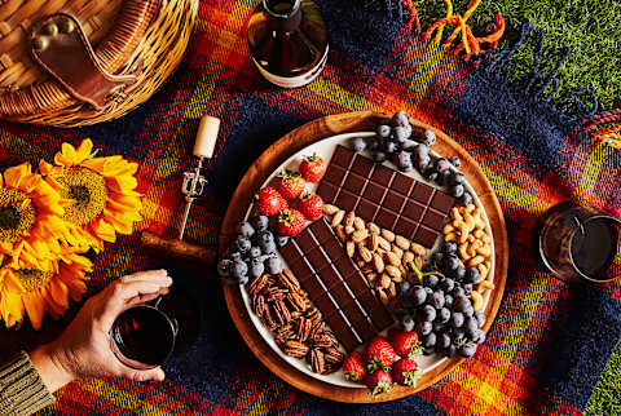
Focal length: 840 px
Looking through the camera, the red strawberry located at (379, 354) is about 97 cm away.
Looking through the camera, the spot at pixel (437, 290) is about 98 cm away.
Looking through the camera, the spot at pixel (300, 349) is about 99 cm away.
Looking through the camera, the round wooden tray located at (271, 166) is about 102 cm away.
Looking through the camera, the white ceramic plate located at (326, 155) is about 102 cm away.
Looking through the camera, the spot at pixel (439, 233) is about 101 cm away.
